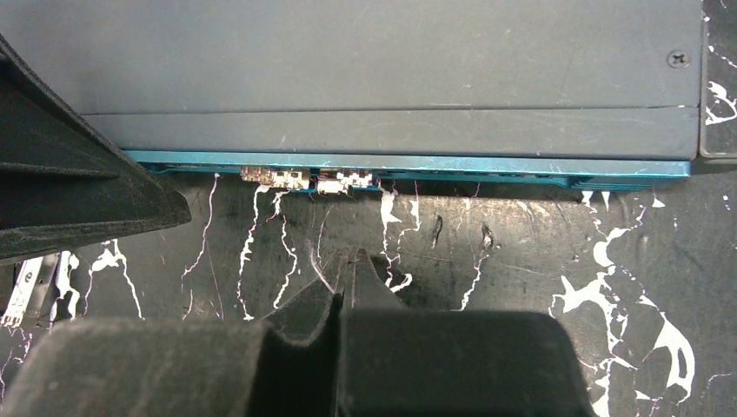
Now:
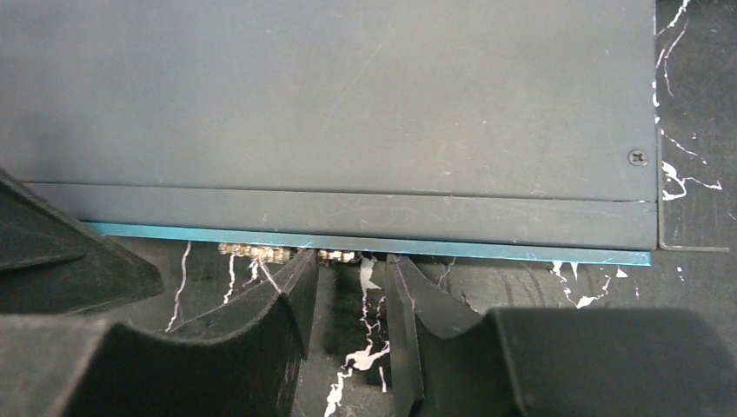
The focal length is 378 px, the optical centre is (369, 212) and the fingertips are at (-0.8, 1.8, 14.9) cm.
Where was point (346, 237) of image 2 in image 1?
[364, 155]
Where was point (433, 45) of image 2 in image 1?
out of view
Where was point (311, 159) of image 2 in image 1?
[330, 79]
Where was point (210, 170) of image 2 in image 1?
[232, 94]
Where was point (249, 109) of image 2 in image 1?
[270, 32]
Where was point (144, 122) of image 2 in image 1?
[170, 51]
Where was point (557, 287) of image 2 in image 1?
[586, 219]
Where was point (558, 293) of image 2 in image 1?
[587, 224]
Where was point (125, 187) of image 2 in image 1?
[153, 115]
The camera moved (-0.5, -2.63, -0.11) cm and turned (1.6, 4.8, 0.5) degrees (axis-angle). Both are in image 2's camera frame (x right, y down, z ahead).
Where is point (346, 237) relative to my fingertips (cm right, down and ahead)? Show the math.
Same point in image 1: (364, 155)
Lens distortion: small
Corrected for the turn = (364, 155) rotated by (-1.6, -4.8, -0.5) degrees = (332, 166)
Parallax in y = 166 - 237 = -71 px
Pixels from centre = 166 - 212 = -46 px
Depth = (focal length * move down - pixels from centre * move ahead) / parallax = (378 * (-2.63) - (-46) * (-0.11)) / (-71) = (-994.14 - 5.06) / (-71) = -999.2 / (-71) = 14.1 cm
Right of the camera = (x - centre x) * depth / focal length = (346 - 369) * 14.1 / 378 = -0.9 cm
Down from the camera = (y - centre y) * depth / focal length = (237 - 212) * 14.1 / 378 = 0.9 cm
Offset = (right, down, depth) - fingertips = (-0.9, 0.9, 14.1) - (-0.8, 1.8, 14.9) = (-0.1, -0.9, -0.8) cm
Is that point where the fingertips would close? maybe
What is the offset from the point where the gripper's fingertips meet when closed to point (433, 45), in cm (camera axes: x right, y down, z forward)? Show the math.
Same point in image 1: out of view, so can't triangulate
Depth by eye ~ 14.3 cm
Right of the camera = (x - centre x) * depth / focal length = (433 - 369) * 14.3 / 378 = 2.4 cm
Down from the camera = (y - centre y) * depth / focal length = (45 - 212) * 14.3 / 378 = -6.3 cm
Offset = (right, down, depth) - fingertips = (2.4, -6.3, 14.3) - (-0.8, 1.8, 14.9) = (3.2, -8.1, -0.6) cm
Is that point where the fingertips would close? no
